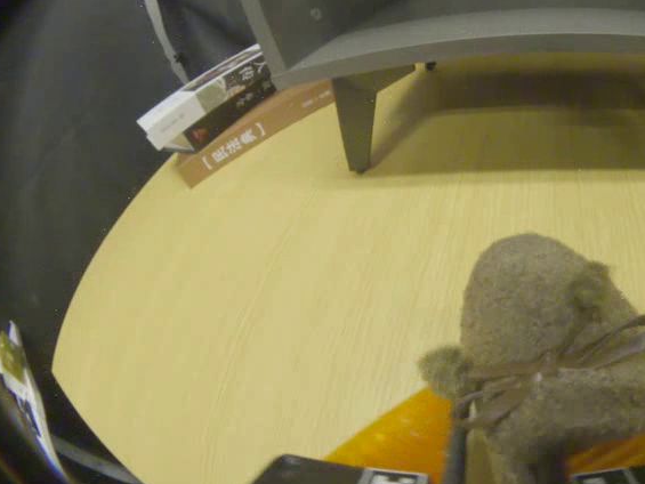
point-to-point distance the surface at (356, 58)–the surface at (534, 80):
28 cm
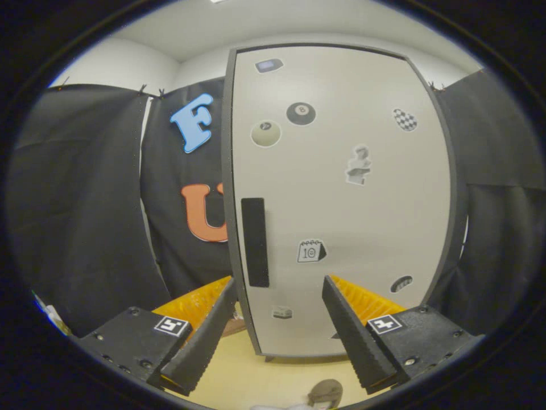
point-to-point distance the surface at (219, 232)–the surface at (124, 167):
67 cm
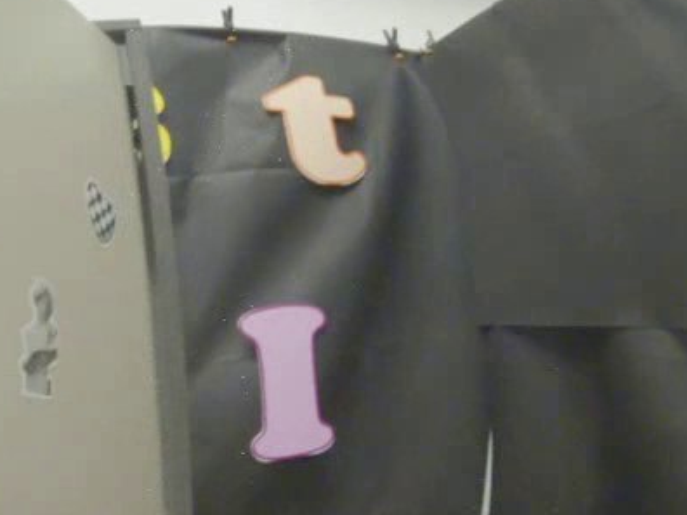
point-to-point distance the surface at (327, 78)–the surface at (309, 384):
73 cm
